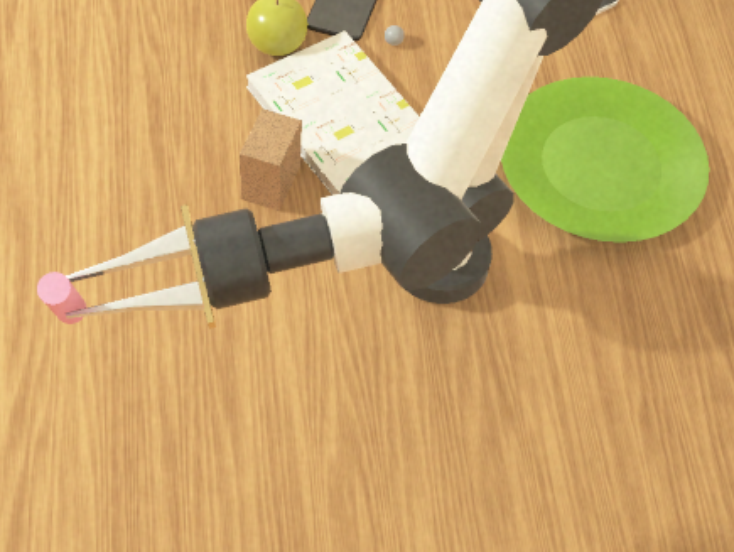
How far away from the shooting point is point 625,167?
5.246ft

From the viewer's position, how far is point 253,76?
161.8cm

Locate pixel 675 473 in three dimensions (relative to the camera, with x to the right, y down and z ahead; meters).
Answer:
(0.324, 0.208, 1.383)

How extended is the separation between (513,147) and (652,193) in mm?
173

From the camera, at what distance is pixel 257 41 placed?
5.346 feet

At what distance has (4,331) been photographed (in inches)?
55.94

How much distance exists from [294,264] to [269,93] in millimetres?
544

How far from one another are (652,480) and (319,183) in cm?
51.5

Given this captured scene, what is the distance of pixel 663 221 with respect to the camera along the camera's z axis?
154.5 centimetres

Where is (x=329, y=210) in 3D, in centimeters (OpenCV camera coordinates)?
(-3.1, -5.5, 109.7)

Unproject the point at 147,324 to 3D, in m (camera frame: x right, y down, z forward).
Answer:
(-0.243, 0.054, 1.438)

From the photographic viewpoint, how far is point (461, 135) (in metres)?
1.114

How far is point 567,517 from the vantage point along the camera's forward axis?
1.347 metres

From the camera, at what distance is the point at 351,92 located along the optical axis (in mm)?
1615

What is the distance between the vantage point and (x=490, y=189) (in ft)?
4.395
